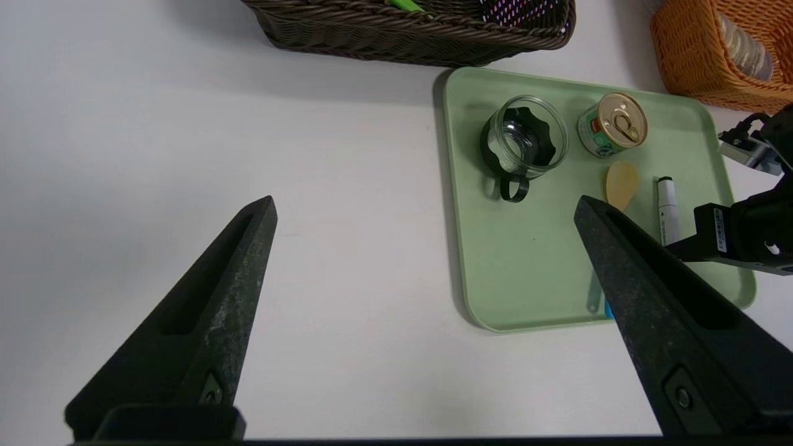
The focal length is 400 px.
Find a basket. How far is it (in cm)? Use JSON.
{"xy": [469, 31], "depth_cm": 31.3}
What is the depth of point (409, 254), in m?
0.36
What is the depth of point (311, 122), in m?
0.36
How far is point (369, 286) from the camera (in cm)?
34.3
